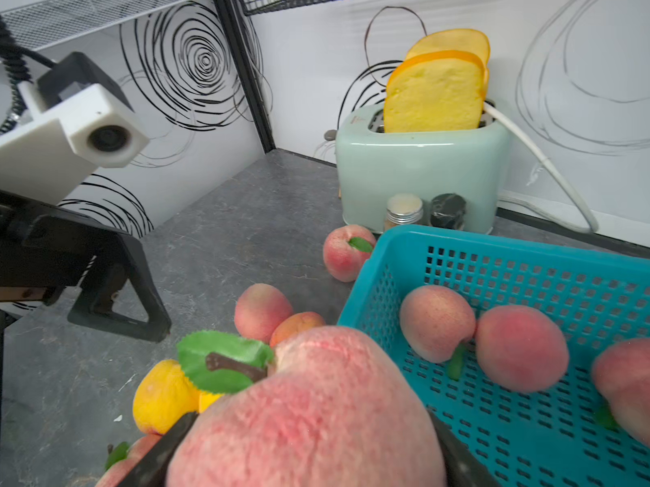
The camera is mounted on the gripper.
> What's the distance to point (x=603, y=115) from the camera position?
approximately 36.7 centimetres
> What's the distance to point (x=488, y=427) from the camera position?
approximately 27.0 centimetres
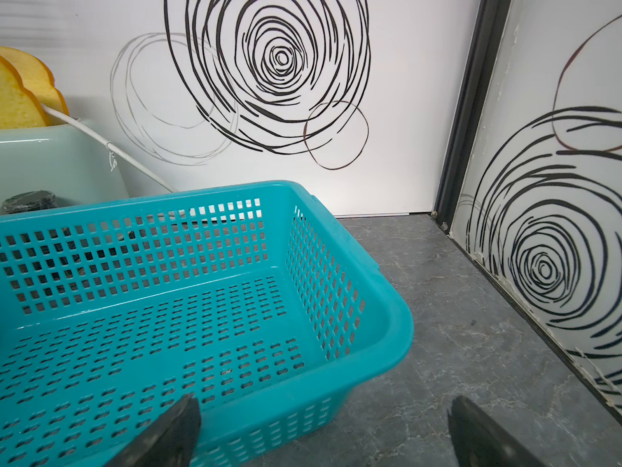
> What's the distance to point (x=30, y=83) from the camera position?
approximately 35.1 centimetres
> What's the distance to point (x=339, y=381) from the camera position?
approximately 11.5 centimetres
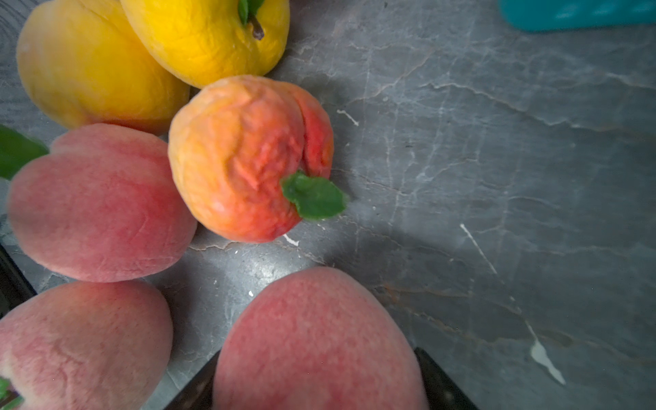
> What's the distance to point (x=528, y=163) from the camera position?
approximately 10.0 centimetres
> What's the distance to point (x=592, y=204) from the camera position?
approximately 9.2 centimetres
